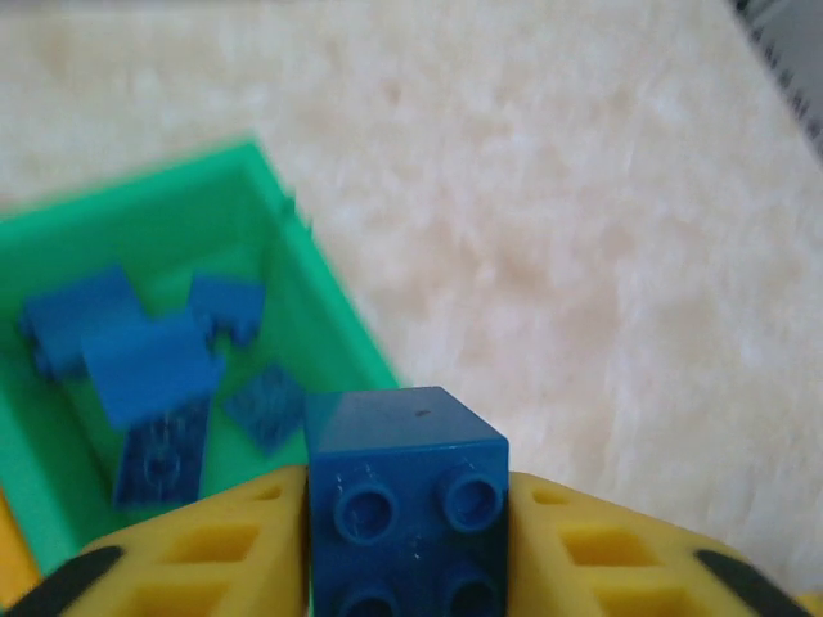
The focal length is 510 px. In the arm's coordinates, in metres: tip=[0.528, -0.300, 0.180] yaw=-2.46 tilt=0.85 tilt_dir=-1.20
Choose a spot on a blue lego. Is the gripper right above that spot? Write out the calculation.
Blue lego: pixel (409, 469)
Where the gripper would land: (407, 497)
Gap right in the picture ≈ -0.006 m
Gap up in the picture ≈ 0.004 m
Picture right, in the arm's axes = (cos(yaw), sin(yaw)) = (cos(-2.46), sin(-2.46)) = (-0.777, -0.630)
Picture up, in the arm's axes = (-sin(yaw), cos(yaw)) = (0.630, -0.777)
Move = gap right × picture right + gap up × picture up = -0.006 × (-0.777, -0.630) + 0.004 × (0.630, -0.777) = (0.007, 0.001) m
New position = tip + move = (0.528, -0.300) + (0.007, 0.001) = (0.535, -0.299) m
Length of the move = √(0.007² + 0.001²) = 0.007 m
Lined up (within 0.02 m)? 0.007 < 0.02, so yes
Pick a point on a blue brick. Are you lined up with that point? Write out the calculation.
Blue brick: pixel (266, 405)
Where the gripper would land: (407, 497)
Gap right in the picture ≈ -0.018 m
Gap up in the picture ≈ 0.037 m
Picture right, in the arm's axes = (cos(yaw), sin(yaw)) = (cos(-2.46), sin(-2.46)) = (-0.777, -0.630)
Picture up, in the arm's axes = (-sin(yaw), cos(yaw)) = (0.630, -0.777)
Move = gap right × picture right + gap up × picture up = -0.018 × (-0.777, -0.630) + 0.037 × (0.630, -0.777) = (0.037, -0.017) m
New position = tip + move = (0.528, -0.300) + (0.037, -0.017) = (0.565, -0.317) m
Length of the move = √(0.037² + (-0.017)²) = 0.041 m
Lined up (within 0.02 m)? 0.041 ≥ 0.02, so no
